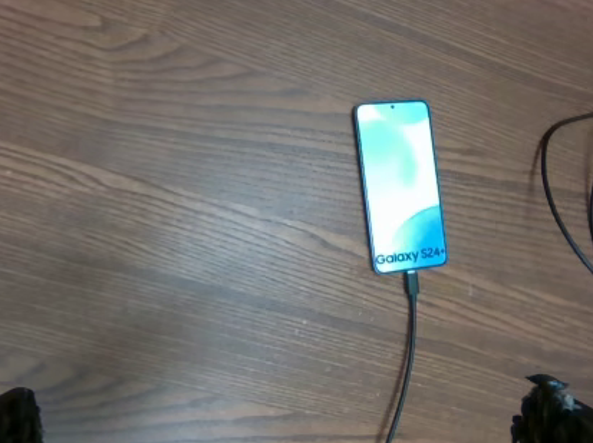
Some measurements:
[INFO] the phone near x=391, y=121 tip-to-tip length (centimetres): 15.5
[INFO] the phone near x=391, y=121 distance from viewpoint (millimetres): 429
